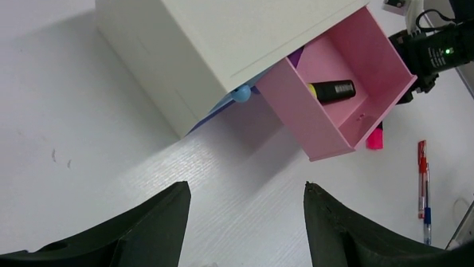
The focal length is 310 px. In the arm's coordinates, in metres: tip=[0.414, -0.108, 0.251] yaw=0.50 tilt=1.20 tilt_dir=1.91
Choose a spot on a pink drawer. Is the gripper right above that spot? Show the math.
Pink drawer: pixel (354, 51)
Going straight down, the gripper lands at: (169, 223)
Gap right in the image ≈ 0.205 m
Gap up in the image ≈ 0.217 m
Image right, in the arm's axes = (cos(yaw), sin(yaw)) = (cos(0.50), sin(0.50)) = (0.878, 0.479)
Image up, in the arm's axes = (-sin(yaw), cos(yaw)) = (-0.479, 0.878)
Move = gap right × image right + gap up × image up = 0.205 × (0.878, 0.479) + 0.217 × (-0.479, 0.878) = (0.076, 0.289) m
Target = tip + move = (0.414, -0.108) + (0.076, 0.289) = (0.490, 0.181) m
Distance to move = √(0.076² + 0.289²) = 0.299 m
Lined up (within 0.02 m)? 0.299 ≥ 0.02, so no
